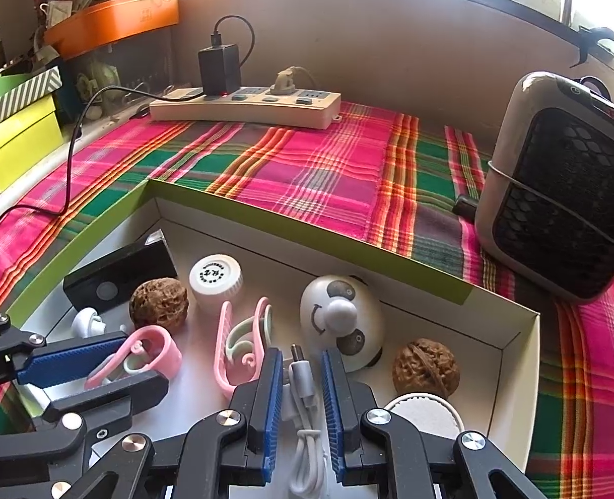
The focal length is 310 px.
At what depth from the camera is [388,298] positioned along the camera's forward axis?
150mm

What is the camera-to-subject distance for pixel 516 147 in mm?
138

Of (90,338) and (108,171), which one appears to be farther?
(108,171)

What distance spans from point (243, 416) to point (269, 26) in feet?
1.78

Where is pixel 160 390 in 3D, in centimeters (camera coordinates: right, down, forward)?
(-6.0, 5.6, 10.6)

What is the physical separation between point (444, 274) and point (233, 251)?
0.387ft

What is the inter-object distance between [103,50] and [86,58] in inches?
1.98

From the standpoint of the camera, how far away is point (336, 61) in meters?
0.42

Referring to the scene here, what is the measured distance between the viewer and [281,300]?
0.16 m

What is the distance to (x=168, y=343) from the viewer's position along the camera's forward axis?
0.387ft

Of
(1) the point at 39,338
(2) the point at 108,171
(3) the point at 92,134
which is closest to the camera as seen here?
(1) the point at 39,338

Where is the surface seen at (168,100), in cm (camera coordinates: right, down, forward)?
(-18.6, -20.9, 36.0)

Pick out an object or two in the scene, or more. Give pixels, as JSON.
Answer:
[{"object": "white cable", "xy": [306, 426]}]

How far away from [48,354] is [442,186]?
0.29 meters

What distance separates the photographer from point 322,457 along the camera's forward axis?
0.325ft

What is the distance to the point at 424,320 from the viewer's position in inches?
5.78

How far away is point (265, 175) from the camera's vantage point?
247mm

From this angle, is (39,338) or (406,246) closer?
(39,338)
